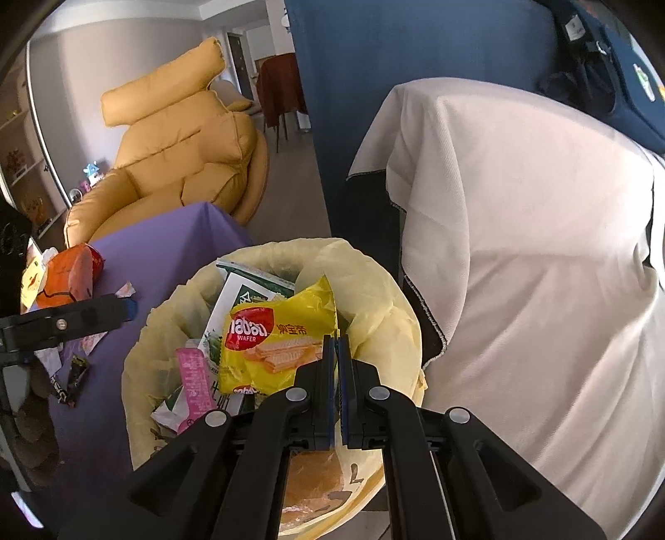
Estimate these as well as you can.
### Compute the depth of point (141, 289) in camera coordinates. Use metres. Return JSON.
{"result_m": 0.268}

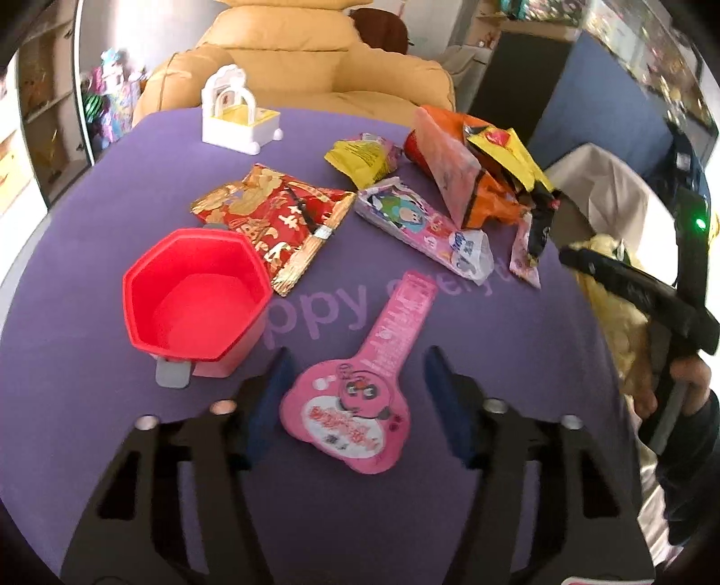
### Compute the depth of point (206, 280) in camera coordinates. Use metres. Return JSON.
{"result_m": 0.134}

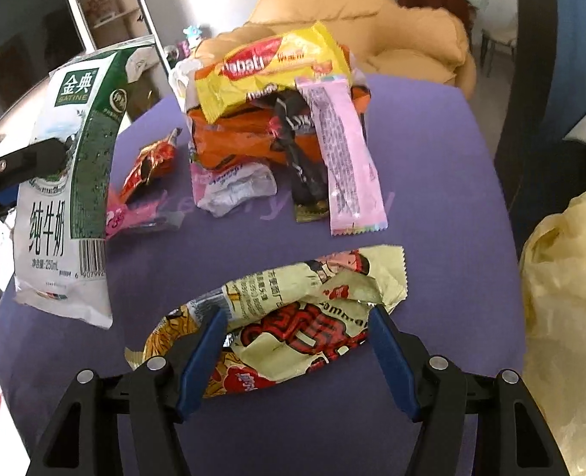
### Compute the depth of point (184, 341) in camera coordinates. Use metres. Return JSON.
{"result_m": 0.084}

